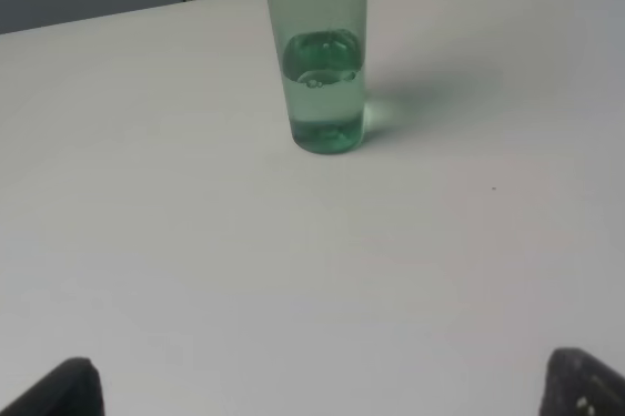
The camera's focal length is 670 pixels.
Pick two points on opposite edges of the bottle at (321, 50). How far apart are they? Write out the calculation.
Actual size ≈ 5.8 cm
Opposite edges: (276, 50), (364, 50)
Size in the image = 364 - 276 = 88 px
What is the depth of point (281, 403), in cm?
37.2
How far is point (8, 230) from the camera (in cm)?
48.0
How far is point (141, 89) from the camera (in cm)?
57.4
